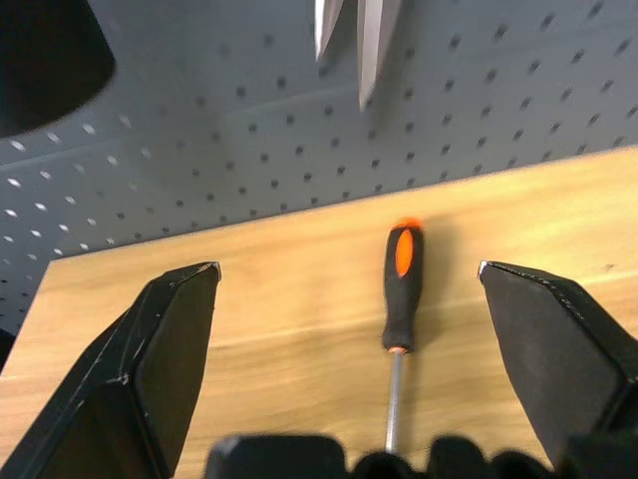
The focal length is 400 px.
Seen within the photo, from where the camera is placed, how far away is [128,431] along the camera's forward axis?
2.46 inches

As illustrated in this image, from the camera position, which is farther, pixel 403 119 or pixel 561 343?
pixel 403 119

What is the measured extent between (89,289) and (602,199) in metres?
0.372

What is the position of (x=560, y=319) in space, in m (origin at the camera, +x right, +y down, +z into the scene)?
(0.046, 0.015, 0.073)

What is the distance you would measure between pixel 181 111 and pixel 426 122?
14.9 cm

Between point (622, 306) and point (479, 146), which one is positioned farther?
point (479, 146)

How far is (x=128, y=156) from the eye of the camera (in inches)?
9.88

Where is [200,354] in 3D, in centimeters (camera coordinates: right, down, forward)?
(-2.6, 2.5, 8.8)

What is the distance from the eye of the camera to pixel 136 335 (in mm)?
67

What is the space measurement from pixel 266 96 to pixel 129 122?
3.27 inches

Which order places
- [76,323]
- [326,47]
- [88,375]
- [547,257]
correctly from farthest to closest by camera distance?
[76,323]
[547,257]
[326,47]
[88,375]

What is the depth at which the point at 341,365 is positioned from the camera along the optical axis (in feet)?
0.747

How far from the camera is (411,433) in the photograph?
19.9 cm

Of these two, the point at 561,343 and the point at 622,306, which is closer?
the point at 561,343

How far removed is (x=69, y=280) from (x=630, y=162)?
42.4 centimetres

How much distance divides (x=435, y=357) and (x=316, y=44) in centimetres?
18.0

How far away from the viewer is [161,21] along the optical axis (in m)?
0.185

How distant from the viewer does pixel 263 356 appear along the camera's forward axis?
242mm

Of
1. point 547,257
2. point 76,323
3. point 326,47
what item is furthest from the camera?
point 76,323

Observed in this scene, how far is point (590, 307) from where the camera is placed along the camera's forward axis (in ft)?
0.237

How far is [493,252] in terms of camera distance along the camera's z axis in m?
0.248

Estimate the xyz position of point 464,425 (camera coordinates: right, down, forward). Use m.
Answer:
(0.074, 0.093, 0.196)
